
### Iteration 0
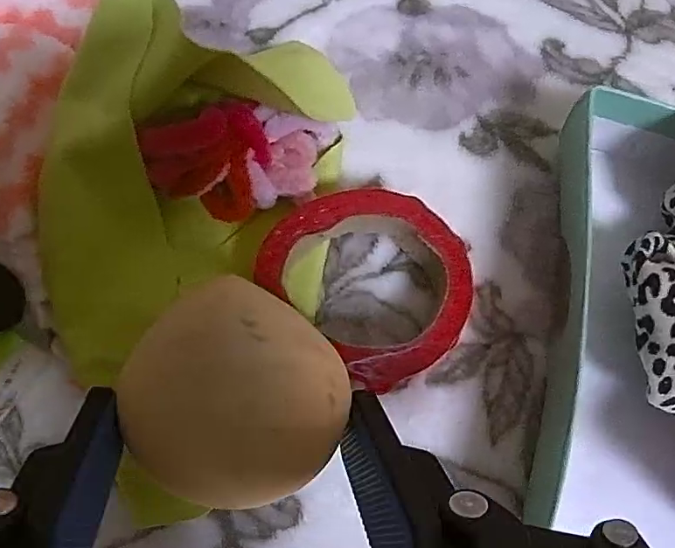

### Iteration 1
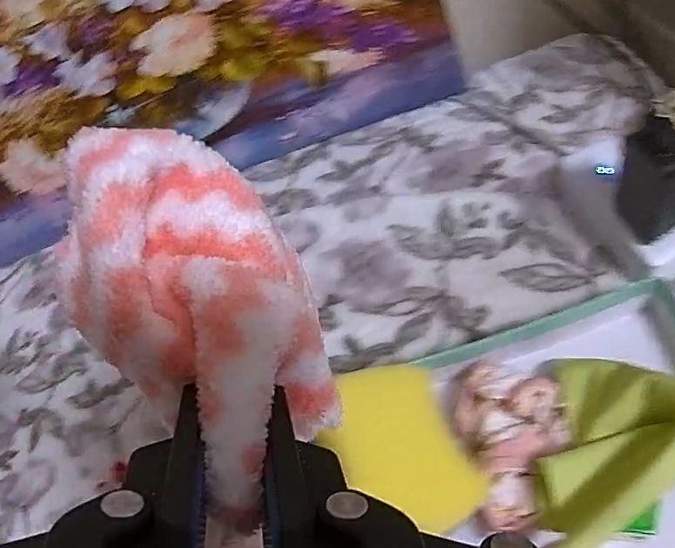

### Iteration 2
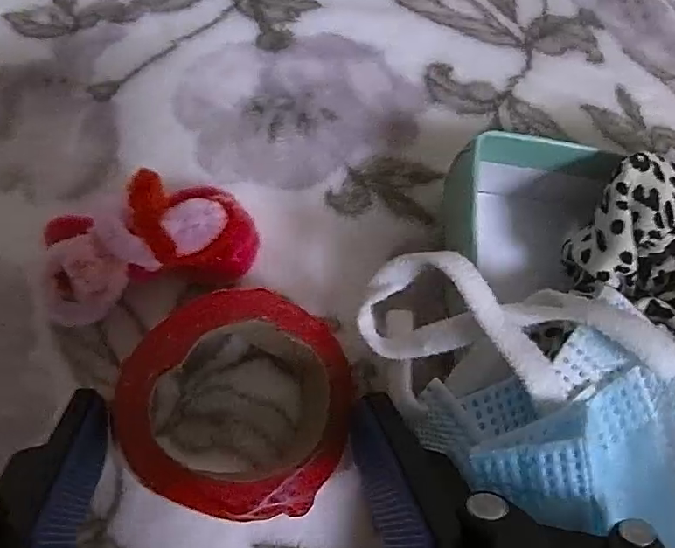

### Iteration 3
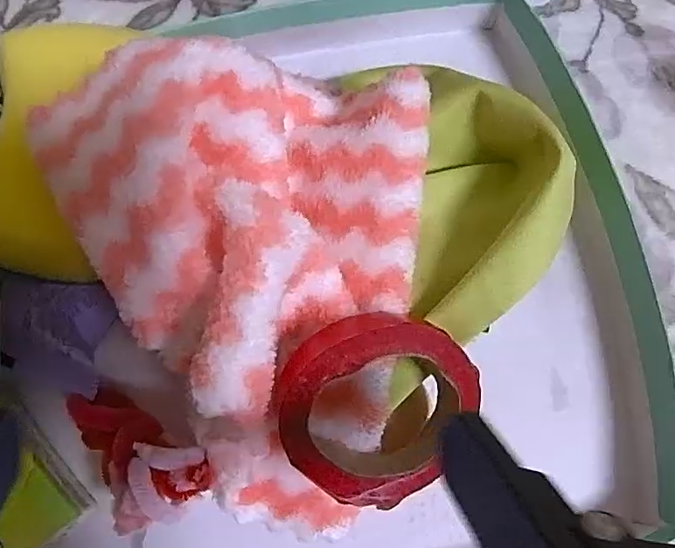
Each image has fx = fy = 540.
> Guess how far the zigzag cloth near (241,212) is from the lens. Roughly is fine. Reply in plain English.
The camera is 5 inches from the zigzag cloth near (241,212).
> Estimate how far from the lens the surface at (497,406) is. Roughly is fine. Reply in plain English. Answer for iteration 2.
Maybe 4 inches.
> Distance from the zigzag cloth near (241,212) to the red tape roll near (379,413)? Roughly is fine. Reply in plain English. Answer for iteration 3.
About 3 inches, straight-line.
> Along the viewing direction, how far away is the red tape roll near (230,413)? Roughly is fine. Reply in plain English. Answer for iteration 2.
5 inches.
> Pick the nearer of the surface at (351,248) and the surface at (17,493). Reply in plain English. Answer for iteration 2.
The surface at (17,493) sits closer.
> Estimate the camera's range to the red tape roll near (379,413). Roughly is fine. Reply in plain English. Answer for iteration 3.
The red tape roll near (379,413) sits about 6 inches away.
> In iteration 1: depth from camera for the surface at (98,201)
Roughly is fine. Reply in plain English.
It's roughly 5 inches from the lens.
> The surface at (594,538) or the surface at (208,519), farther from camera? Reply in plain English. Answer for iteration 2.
The surface at (208,519), it's more distant.
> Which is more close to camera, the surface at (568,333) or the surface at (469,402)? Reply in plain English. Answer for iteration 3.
Pretty sure it's the surface at (469,402).
